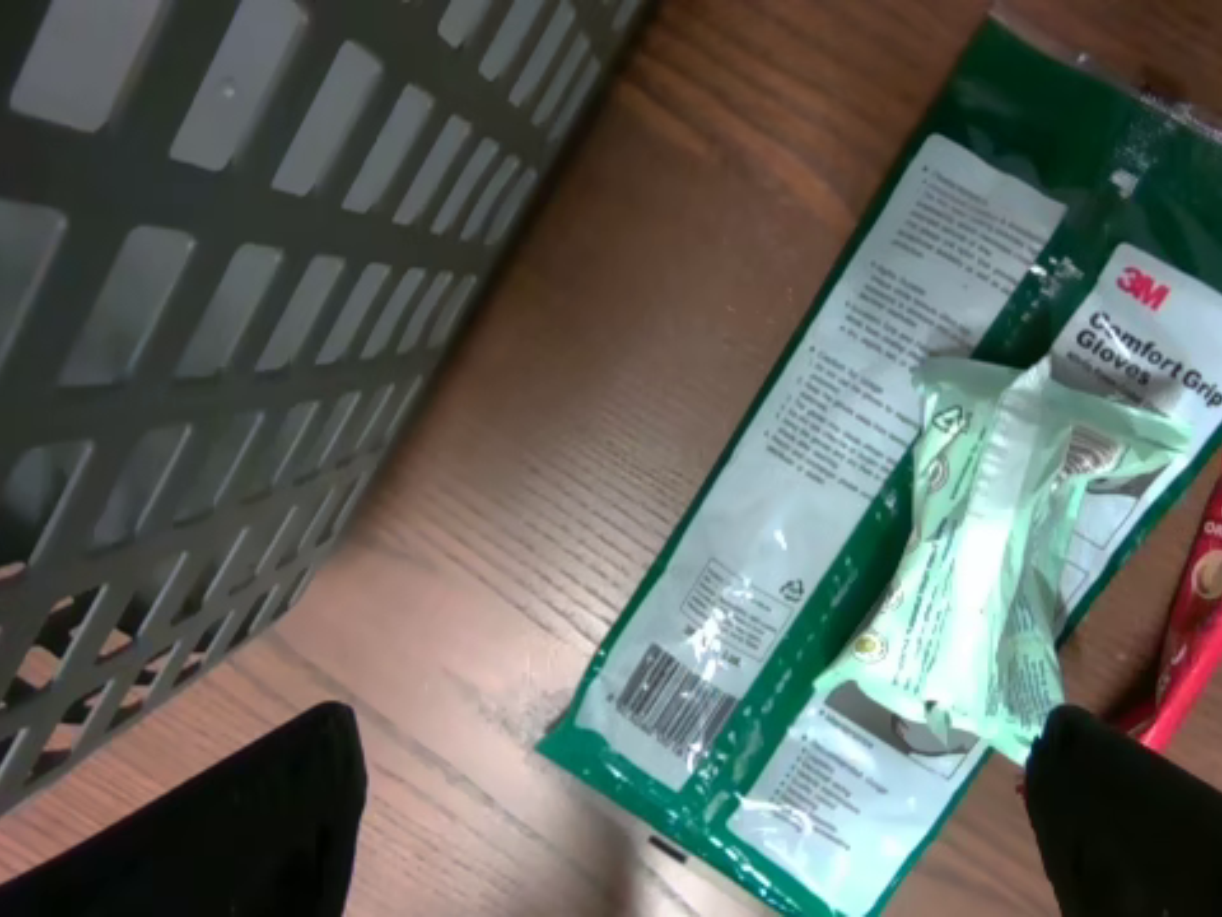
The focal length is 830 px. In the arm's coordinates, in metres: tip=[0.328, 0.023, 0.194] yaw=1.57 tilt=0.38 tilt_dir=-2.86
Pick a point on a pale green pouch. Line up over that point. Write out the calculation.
Pale green pouch: pixel (950, 658)
Where the gripper would land: (745, 508)
Error right in the image ≈ 0.063 m
Error up in the image ≈ -0.038 m
Image right, in the arm's axes = (cos(yaw), sin(yaw)) = (cos(1.57), sin(1.57)) = (0.001, 1.000)
Image up, in the arm's axes = (-sin(yaw), cos(yaw)) = (-1.000, 0.001)
Move = error right × image right + error up × image up = 0.063 × (0.001, 1.000) + (-0.038) × (-1.000, 0.001) = (0.038, 0.063) m
New position = tip + move = (0.328, 0.023) + (0.038, 0.063) = (0.366, 0.086) m
Distance to move = √(0.038² + 0.063²) = 0.074 m
Lined up to begin with (within 0.02 m)? 0.074 ≥ 0.02, so no
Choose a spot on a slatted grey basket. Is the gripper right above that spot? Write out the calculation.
Slatted grey basket: pixel (204, 187)
Where the gripper would land: (745, 508)
Error right in the image ≈ -0.069 m
Error up in the image ≈ 0.069 m
Image right, in the arm's axes = (cos(yaw), sin(yaw)) = (cos(1.57), sin(1.57)) = (0.001, 1.000)
Image up, in the arm's axes = (-sin(yaw), cos(yaw)) = (-1.000, 0.001)
Move = error right × image right + error up × image up = -0.069 × (0.001, 1.000) + 0.069 × (-1.000, 0.001) = (-0.069, -0.069) m
New position = tip + move = (0.328, 0.023) + (-0.069, -0.069) = (0.259, -0.046) m
Distance to move = √((-0.069)² + (-0.069)²) = 0.098 m
Lined up (within 0.02 m)? 0.098 ≥ 0.02, so no
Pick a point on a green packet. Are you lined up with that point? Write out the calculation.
Green packet: pixel (1098, 238)
Where the gripper would land: (745, 508)
Error right in the image ≈ 0.111 m
Error up in the image ≈ 0.089 m
Image right, in the arm's axes = (cos(yaw), sin(yaw)) = (cos(1.57), sin(1.57)) = (0.001, 1.000)
Image up, in the arm's axes = (-sin(yaw), cos(yaw)) = (-1.000, 0.001)
Move = error right × image right + error up × image up = 0.111 × (0.001, 1.000) + 0.089 × (-1.000, 0.001) = (-0.089, 0.111) m
New position = tip + move = (0.328, 0.023) + (-0.089, 0.111) = (0.239, 0.134) m
Distance to move = √((-0.089)² + 0.111²) = 0.142 m
Lined up (within 0.02 m)? 0.142 ≥ 0.02, so no
